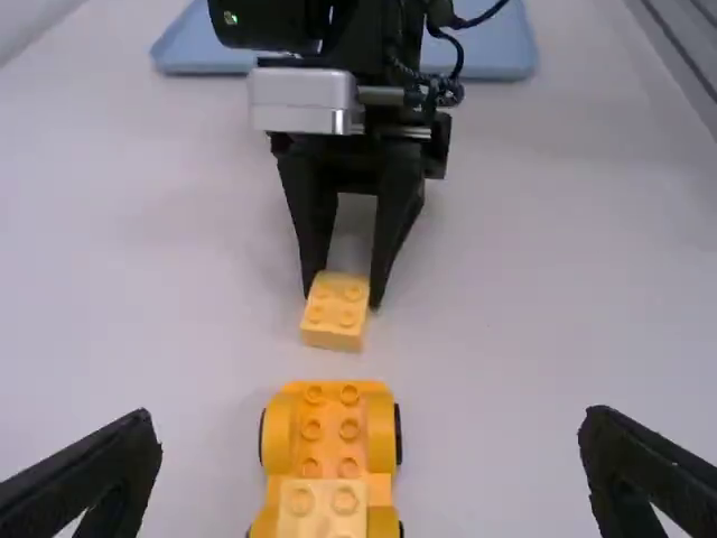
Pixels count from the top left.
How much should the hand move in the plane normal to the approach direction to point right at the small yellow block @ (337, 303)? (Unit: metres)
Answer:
Left 0.017m / down 0.045m.
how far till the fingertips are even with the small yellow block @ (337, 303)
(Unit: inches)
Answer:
5.2in.
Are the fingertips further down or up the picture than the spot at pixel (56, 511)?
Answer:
Up.
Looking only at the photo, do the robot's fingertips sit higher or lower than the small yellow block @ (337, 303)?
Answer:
Lower.
